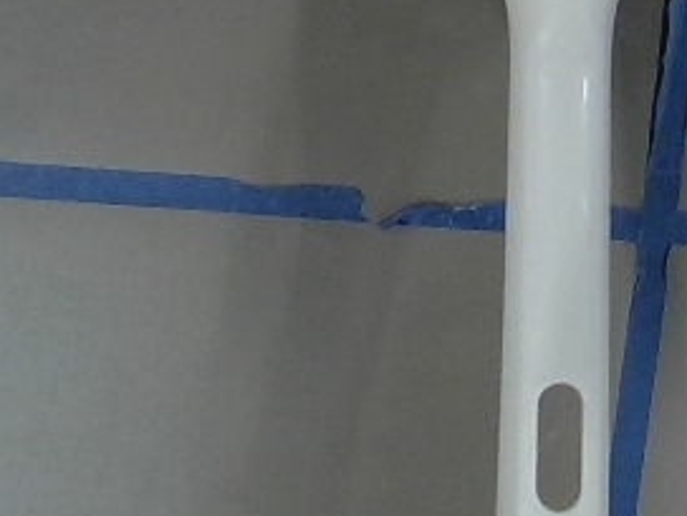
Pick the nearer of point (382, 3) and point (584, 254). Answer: point (584, 254)
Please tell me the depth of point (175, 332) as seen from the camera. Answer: 34.0 centimeters
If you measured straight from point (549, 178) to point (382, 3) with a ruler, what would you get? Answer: 8.9 centimeters
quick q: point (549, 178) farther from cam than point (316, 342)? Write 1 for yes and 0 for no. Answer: 0
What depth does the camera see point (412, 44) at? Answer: 32.5 centimeters
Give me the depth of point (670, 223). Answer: 33.4 centimeters
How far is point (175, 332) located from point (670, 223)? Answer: 14.5 centimeters
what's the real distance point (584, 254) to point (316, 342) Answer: 10.8 centimeters
